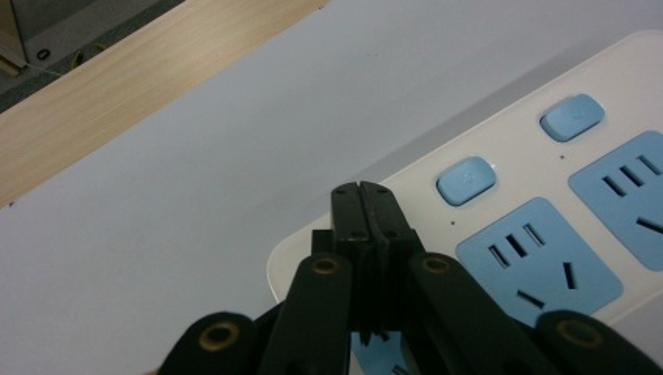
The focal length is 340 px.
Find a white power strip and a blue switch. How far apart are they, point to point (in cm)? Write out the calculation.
White power strip: at (535, 161), depth ≈ 11.0 cm
Blue switch: at (579, 113), depth ≈ 11.1 cm
Offset across the image ≈ 2.2 cm
Depth offset = 11.1 − 11.0 = 0.1 cm
Straight-line distance = √(offset across the image² + depth offset²) = √(2.2² + 0.1²) = 2.2 cm
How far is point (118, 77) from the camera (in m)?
0.231
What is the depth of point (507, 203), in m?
0.107
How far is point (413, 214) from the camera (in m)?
0.112
